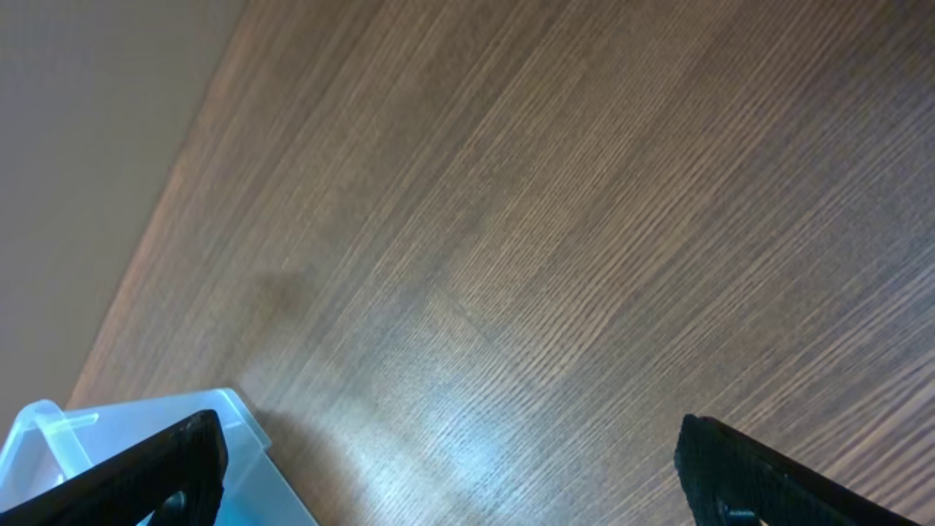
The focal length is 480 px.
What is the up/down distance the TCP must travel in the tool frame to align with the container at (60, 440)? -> Down 14.5 cm.
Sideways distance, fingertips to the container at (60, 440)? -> Left 24.4 cm.
